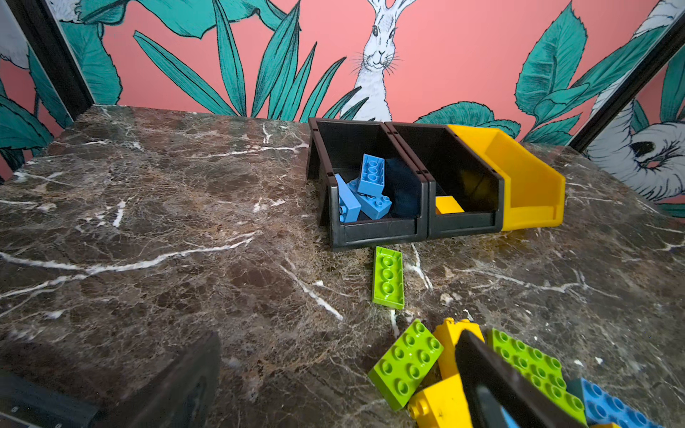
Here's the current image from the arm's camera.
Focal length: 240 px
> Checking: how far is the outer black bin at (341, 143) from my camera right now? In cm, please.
37.5cm
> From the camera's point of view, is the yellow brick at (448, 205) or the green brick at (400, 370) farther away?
The yellow brick
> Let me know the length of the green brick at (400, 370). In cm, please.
6.4cm
